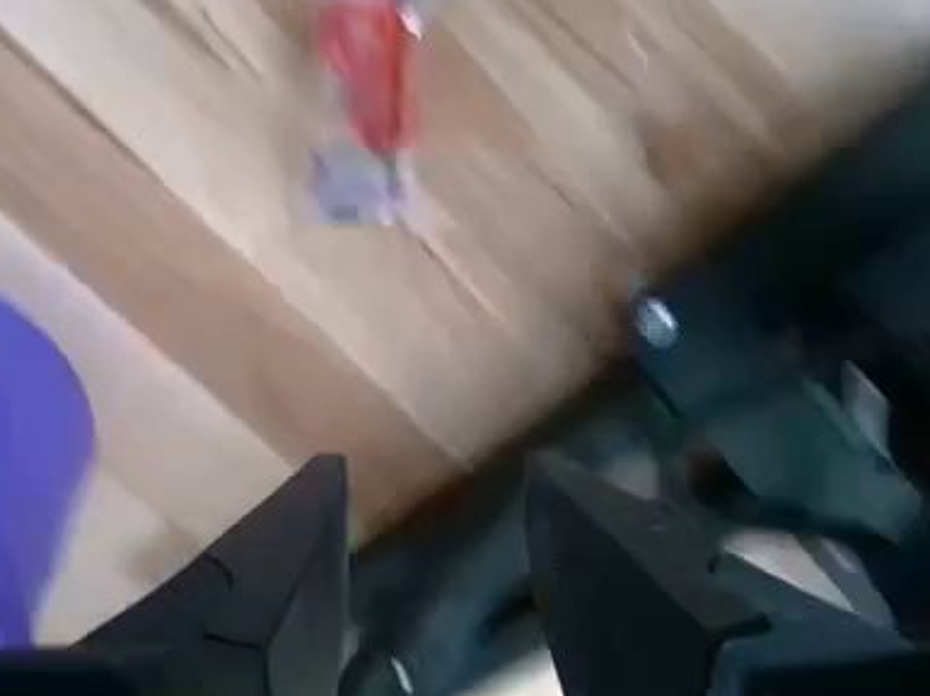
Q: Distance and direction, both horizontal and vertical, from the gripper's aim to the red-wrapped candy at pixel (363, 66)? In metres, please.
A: left by 0.014, up by 0.053
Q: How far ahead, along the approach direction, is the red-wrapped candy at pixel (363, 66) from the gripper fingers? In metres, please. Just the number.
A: 0.126
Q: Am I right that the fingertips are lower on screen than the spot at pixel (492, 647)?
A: no
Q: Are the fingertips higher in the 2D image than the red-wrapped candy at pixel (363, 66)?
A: no
